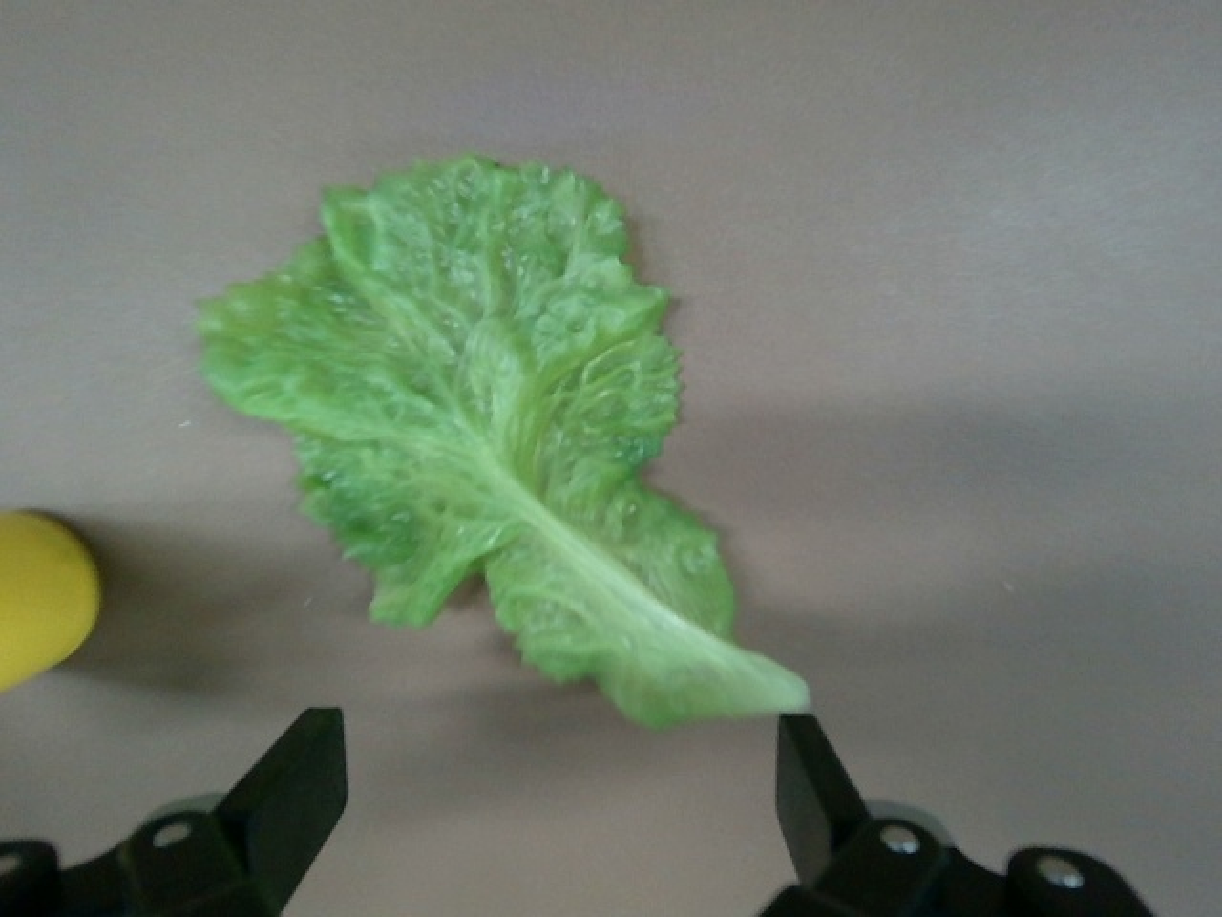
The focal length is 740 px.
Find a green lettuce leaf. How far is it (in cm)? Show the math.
Pixel: (461, 354)
Edge pixels: (381, 180), (558, 679)
Apparent size = sqrt((558 - 381)^2 + (679 - 180)^2) = 529 px
Real size ≈ 14.0 cm
Depth = focal length * real size / apparent size = 740 * 14.0 / 529 = 19.6 cm
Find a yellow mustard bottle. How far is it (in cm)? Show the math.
Pixel: (48, 574)
Edge pixels: (50, 518), (50, 665)
Apparent size = 665 - 518 = 147 px
Real size ≈ 4.1 cm
Depth = focal length * real size / apparent size = 740 * 4.1 / 147 = 20.6 cm
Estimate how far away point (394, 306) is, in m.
0.190
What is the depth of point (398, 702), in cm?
21.7
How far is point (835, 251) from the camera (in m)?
0.201
